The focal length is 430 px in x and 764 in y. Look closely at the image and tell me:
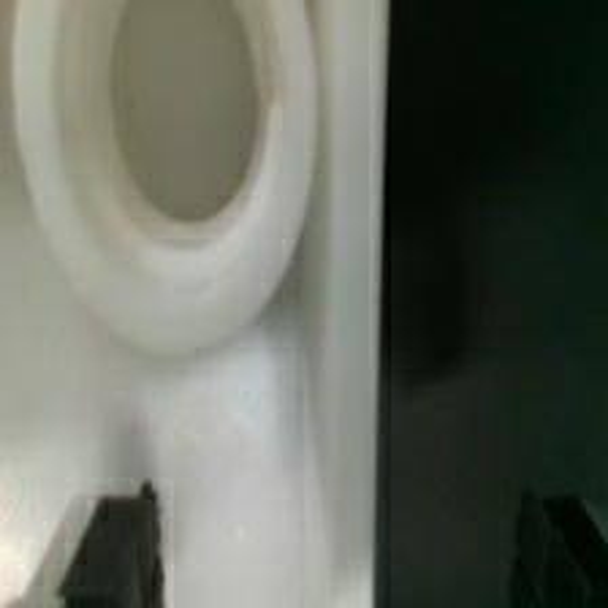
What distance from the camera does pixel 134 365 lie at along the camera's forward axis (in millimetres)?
83

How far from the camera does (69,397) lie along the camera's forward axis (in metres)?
0.082

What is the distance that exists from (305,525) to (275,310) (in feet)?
0.099

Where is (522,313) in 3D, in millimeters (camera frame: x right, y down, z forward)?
(52, 2, 104)

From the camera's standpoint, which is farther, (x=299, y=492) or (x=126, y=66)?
(x=299, y=492)

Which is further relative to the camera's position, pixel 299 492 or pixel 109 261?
pixel 299 492

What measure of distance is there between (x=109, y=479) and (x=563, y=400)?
108 millimetres

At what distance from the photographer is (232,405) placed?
0.292ft

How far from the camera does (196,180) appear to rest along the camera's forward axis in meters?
0.081

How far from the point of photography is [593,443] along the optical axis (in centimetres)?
11.6

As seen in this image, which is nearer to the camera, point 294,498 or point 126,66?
point 126,66

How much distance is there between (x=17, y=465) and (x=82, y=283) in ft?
0.093

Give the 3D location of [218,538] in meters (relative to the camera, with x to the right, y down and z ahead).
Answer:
(-0.020, 0.029, 0.094)

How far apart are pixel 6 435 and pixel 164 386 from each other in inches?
1.13

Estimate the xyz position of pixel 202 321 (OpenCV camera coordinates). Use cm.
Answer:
(-1.9, 0.2, 7.7)

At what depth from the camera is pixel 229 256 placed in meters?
0.077

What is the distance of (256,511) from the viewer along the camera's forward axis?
0.095m

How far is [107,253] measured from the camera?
72 mm

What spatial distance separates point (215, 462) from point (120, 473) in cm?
1.9

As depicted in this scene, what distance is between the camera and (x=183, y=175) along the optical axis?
0.262ft
